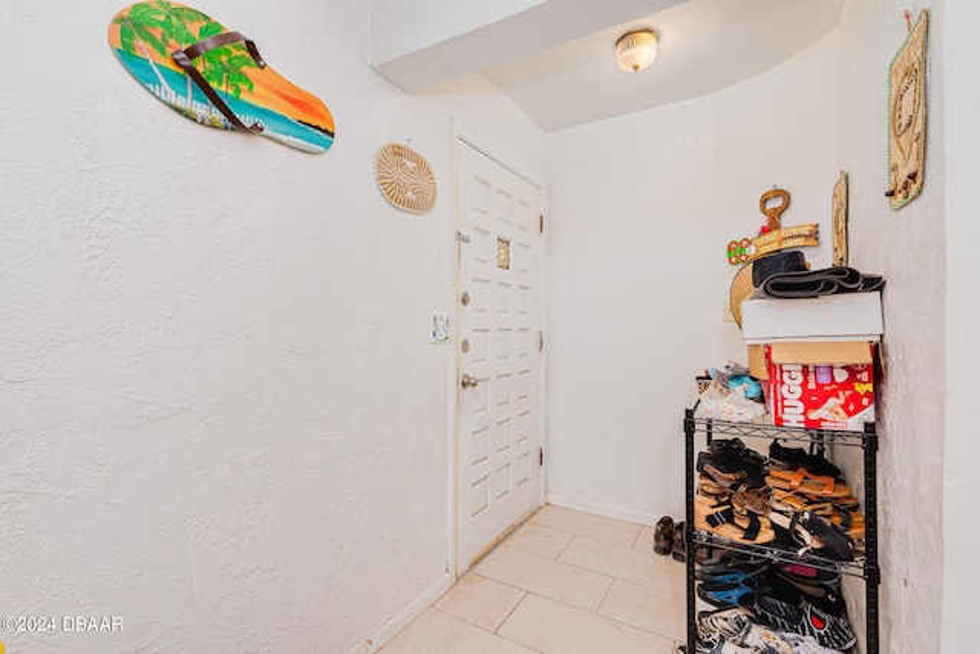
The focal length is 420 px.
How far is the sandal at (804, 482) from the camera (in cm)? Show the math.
Edge pixels: (768, 473), (852, 493)
Real span ≈ 28.4 cm
Apparent span = sqrt((852 - 768)^2 + (493 - 473)^2) = 86 px
Depth = focal length * real span / apparent span = 420 * 28.4 / 86 = 138.7 cm
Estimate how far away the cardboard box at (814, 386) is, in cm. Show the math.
Edge pixels: (767, 387), (875, 387)
Real span ≈ 31.4 cm
Apparent span = 875 - 767 = 108 px
Depth = focal length * real span / apparent span = 420 * 31.4 / 108 = 122.1 cm
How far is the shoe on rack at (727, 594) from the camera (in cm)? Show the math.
Edge pixels: (698, 595), (755, 595)
Real span ≈ 23.2 cm
Apparent span = 755 - 698 = 57 px
Depth = focal length * real span / apparent span = 420 * 23.2 / 57 = 170.9 cm
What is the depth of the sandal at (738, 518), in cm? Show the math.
Edge pixels: (694, 511), (775, 536)
Real span ≈ 27.2 cm
Apparent span = sqrt((775 - 694)^2 + (536 - 511)^2) = 85 px
Depth = focal length * real span / apparent span = 420 * 27.2 / 85 = 134.4 cm
